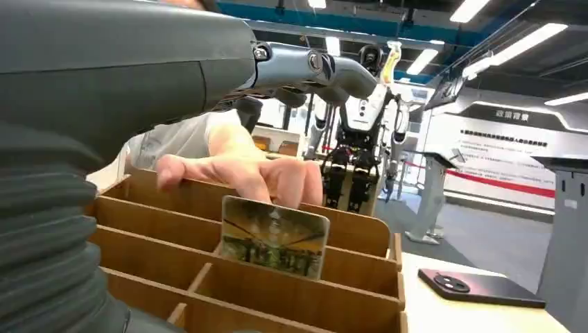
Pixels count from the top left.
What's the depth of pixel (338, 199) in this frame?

Around 2163 millimetres

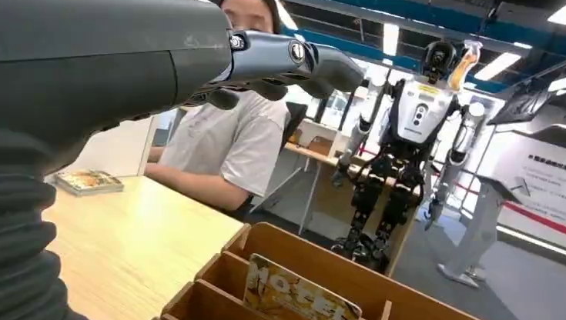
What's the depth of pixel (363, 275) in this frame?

Around 172 millimetres

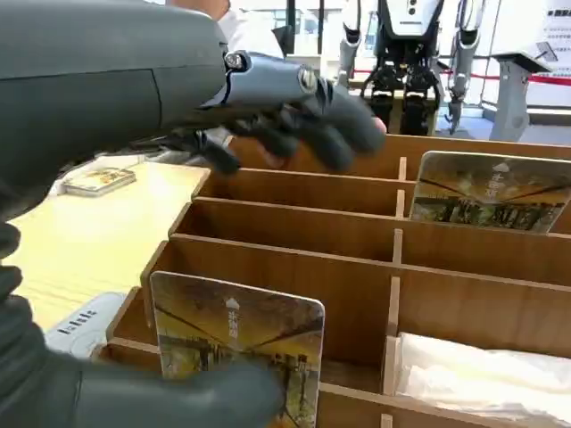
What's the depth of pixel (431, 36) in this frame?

Around 1865 millimetres

